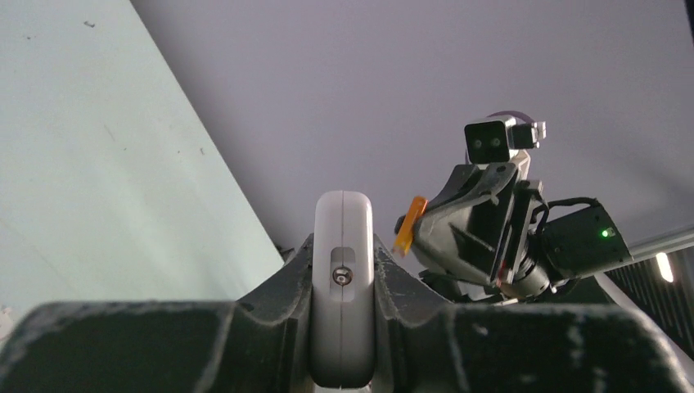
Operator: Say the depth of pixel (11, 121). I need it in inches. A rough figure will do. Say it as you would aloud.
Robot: sixteen inches
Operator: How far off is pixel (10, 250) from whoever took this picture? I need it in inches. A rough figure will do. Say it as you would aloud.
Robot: fourteen inches
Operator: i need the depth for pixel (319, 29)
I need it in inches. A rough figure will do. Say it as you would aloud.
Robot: twenty-nine inches
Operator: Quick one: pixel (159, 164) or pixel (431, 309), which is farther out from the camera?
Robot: pixel (159, 164)
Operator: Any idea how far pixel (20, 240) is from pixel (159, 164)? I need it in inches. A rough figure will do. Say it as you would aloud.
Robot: ten inches
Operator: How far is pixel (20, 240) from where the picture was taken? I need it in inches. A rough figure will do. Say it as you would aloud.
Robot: fifteen inches
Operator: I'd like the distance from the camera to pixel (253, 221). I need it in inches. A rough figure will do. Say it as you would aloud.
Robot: thirty-two inches
